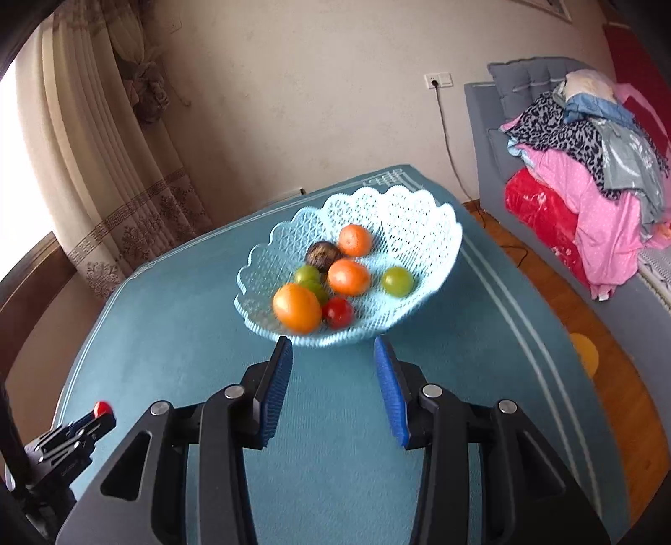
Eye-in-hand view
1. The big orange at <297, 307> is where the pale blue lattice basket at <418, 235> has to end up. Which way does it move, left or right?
Left
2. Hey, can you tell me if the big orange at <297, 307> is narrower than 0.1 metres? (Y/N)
Y
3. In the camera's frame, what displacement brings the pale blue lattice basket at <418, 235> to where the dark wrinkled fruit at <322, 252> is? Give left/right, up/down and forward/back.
Left by 0.102 metres; down by 0.017 metres; forward by 0.021 metres
